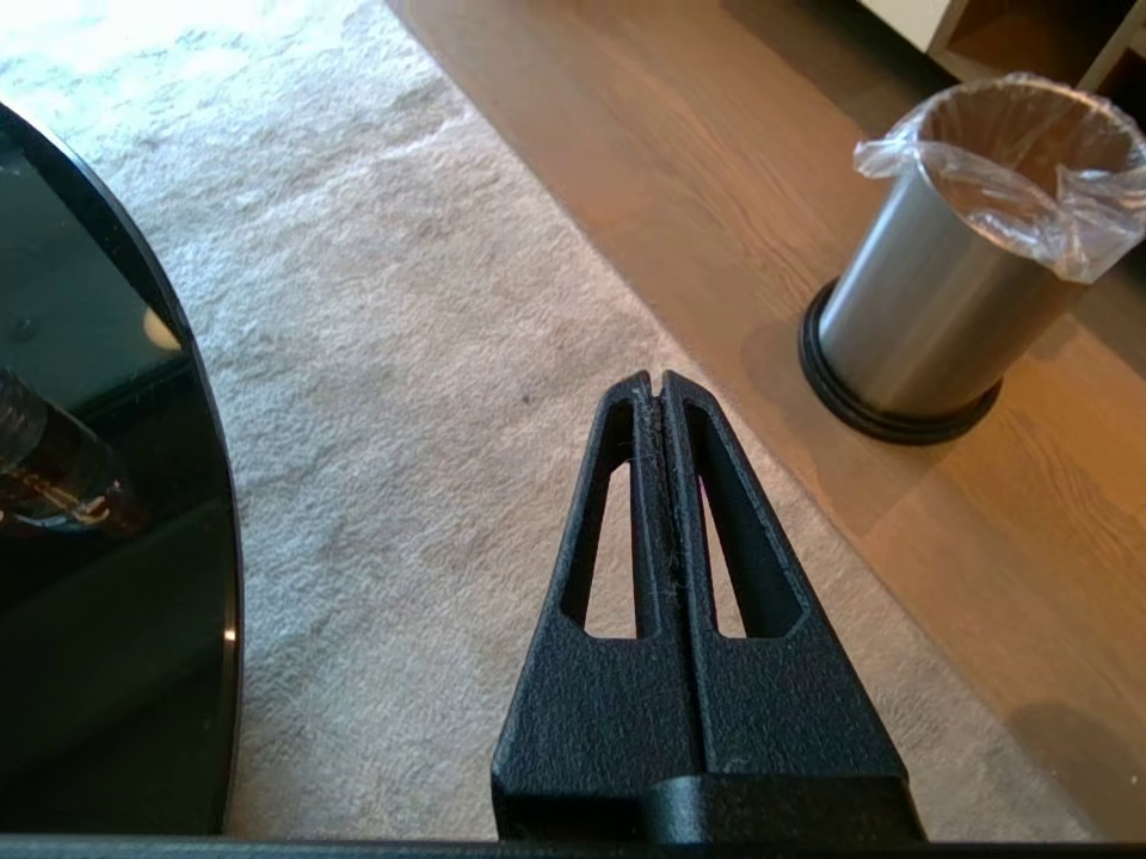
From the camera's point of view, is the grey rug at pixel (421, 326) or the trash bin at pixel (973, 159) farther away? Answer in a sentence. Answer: Of the trash bin at pixel (973, 159) and the grey rug at pixel (421, 326), the one with the larger depth is the grey rug.
